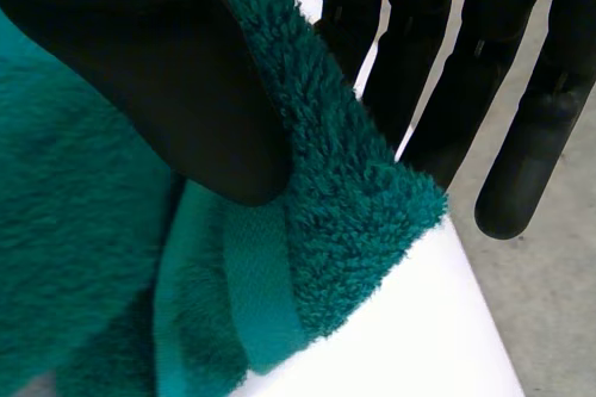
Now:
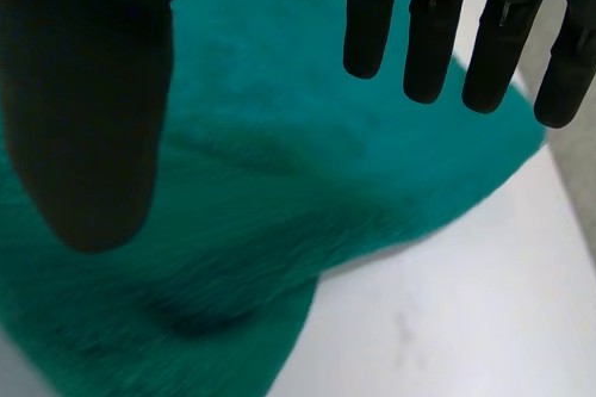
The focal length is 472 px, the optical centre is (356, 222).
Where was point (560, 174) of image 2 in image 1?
[503, 341]
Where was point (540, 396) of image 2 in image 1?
out of view
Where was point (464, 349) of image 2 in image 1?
out of view
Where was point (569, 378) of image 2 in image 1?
out of view
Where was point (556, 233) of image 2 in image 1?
out of view
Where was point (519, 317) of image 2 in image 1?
out of view
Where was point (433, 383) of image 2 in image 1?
out of view
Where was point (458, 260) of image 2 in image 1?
out of view
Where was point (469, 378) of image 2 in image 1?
out of view
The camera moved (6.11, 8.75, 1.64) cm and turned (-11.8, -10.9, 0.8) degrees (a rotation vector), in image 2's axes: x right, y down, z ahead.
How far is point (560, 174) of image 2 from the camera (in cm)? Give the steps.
Same point in image 1: (503, 341)
Lens distortion: small
Corrected for the turn = (503, 341) rotated by (11.8, 10.9, -0.8) degrees = (604, 244)
Shift in y = 244 - 174 = 70 px
Pixels from centre = 244 - 222 = 22 px
Depth = (focal length * move down - pixels from centre * move ahead) / shift = (472 * 8.75 - 22 * 1.64) / 70 = (4130 - 36.08) / 70 = 4093.92 / 70 = 58.5 cm
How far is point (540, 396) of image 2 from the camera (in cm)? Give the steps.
Same point in image 1: out of view, so can't triangulate
Estimated depth: about 36.3 cm
